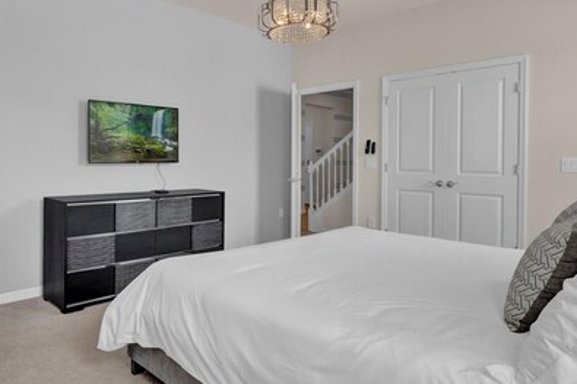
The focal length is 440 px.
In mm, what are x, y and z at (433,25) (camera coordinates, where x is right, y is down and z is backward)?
(1368, -1623, -4444)

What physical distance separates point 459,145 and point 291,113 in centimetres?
194

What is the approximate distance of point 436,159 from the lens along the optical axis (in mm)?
4492

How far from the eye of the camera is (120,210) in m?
3.38

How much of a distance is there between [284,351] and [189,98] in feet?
11.4

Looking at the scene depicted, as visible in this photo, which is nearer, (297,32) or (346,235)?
(297,32)

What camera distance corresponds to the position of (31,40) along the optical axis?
126 inches

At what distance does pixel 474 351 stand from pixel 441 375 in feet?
0.46

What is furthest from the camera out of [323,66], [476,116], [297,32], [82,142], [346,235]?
[323,66]

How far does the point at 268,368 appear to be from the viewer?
4.87ft

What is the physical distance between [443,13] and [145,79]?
291 cm

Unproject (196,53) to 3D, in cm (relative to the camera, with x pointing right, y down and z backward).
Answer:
(-98, -147, -449)

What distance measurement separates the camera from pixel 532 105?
3990 millimetres

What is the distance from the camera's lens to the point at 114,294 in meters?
3.36

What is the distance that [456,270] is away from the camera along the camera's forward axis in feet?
7.27

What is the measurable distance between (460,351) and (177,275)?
113cm

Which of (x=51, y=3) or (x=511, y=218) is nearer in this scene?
(x=51, y=3)

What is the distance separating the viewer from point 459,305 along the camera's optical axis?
5.53 ft

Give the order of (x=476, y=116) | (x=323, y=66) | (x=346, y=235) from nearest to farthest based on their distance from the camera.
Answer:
(x=346, y=235) < (x=476, y=116) < (x=323, y=66)

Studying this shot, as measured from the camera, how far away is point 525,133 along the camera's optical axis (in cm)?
402

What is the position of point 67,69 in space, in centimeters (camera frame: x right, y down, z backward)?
(-185, -103, -343)

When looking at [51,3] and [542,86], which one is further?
[542,86]

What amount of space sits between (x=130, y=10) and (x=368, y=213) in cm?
320
